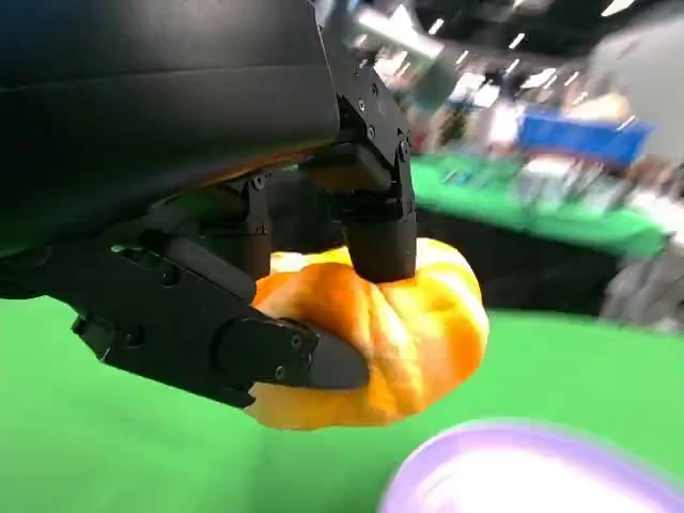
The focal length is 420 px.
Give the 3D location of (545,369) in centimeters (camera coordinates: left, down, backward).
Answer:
(-19.0, 10.7, -40.2)

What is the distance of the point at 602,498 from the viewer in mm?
244

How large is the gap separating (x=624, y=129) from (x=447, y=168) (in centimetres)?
36.7

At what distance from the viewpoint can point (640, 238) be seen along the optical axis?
78.2cm

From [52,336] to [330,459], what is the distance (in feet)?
0.862

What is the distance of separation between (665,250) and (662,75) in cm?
57.0

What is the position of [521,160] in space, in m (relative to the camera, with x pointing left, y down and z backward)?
(-0.382, -0.215, -0.925)

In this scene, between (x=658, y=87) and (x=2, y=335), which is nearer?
(x=2, y=335)

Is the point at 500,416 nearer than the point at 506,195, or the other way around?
the point at 500,416

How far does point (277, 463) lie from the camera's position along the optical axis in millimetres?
251

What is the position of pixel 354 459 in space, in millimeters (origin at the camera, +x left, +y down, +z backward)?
(-4, 127, -263)

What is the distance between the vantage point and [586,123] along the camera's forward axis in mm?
852

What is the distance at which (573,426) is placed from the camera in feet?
1.059

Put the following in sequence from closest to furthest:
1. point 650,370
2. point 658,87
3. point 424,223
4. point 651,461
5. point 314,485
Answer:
point 314,485 < point 651,461 < point 650,370 < point 424,223 < point 658,87

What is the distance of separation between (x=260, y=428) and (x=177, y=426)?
5.2 cm

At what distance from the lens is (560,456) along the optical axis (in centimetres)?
26.3

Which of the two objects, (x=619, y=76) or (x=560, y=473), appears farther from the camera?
(x=619, y=76)

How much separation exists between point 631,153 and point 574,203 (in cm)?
15.8

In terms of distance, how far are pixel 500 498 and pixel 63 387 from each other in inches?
11.66

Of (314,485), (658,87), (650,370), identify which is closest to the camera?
(314,485)

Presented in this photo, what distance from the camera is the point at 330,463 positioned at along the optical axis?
0.258 m

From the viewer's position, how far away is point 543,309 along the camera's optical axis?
2.681 feet

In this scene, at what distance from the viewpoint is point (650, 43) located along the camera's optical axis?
113.3 centimetres
